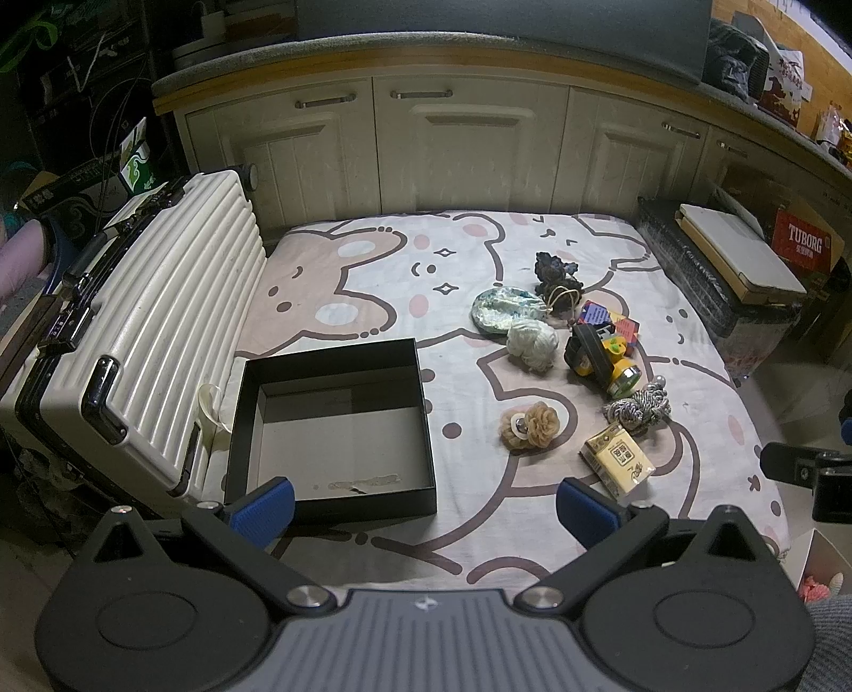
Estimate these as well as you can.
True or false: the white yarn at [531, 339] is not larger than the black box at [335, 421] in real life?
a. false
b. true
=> b.
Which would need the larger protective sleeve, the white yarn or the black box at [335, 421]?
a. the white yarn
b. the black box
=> b.
